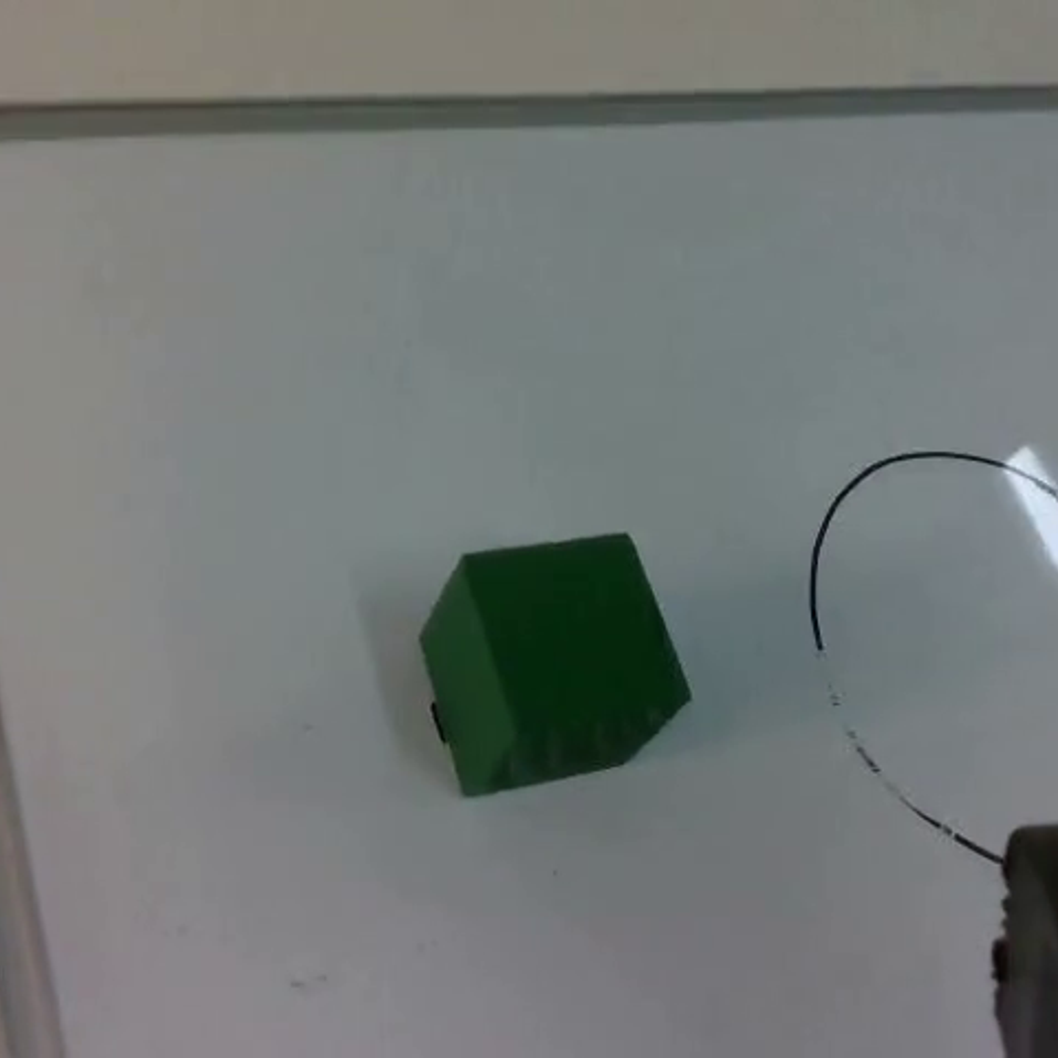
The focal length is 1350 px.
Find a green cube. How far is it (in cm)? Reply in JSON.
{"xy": [545, 640], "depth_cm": 33.5}
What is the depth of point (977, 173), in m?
0.580
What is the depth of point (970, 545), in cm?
46.5
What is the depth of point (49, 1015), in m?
0.307
